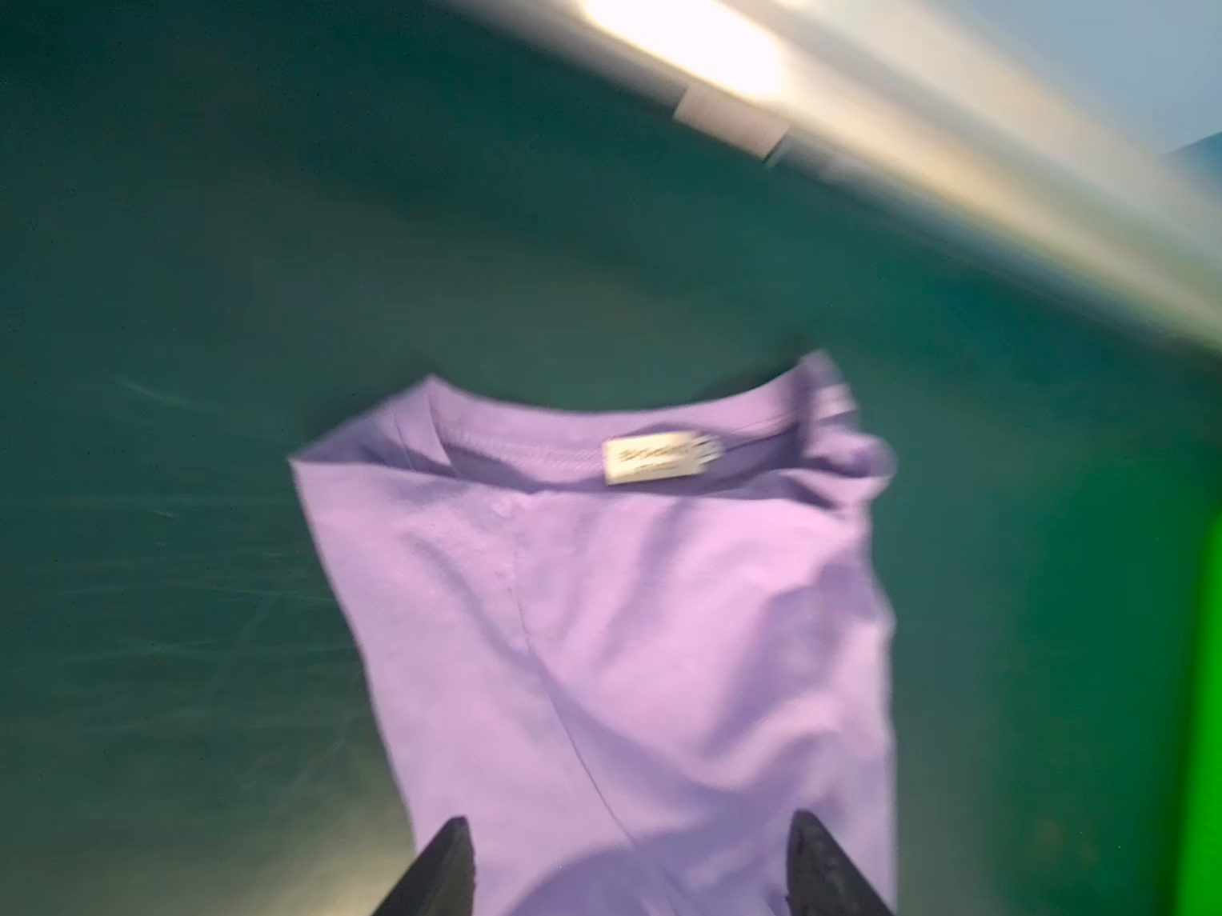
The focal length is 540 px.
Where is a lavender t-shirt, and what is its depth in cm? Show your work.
Location: (627, 648)
Endpoints: (368, 683), (887, 650)
Apparent size = √((887 - 368)² + (683 - 650)²) = 520 px
Actual size ≈ 21.8 cm
Distance = focal length · actual size / apparent size = 540 · 21.8 / 520 = 22.6 cm
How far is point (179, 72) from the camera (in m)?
0.16
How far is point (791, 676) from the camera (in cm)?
23.1
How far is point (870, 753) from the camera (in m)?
0.25
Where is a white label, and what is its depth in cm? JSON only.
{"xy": [659, 454], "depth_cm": 21.2}
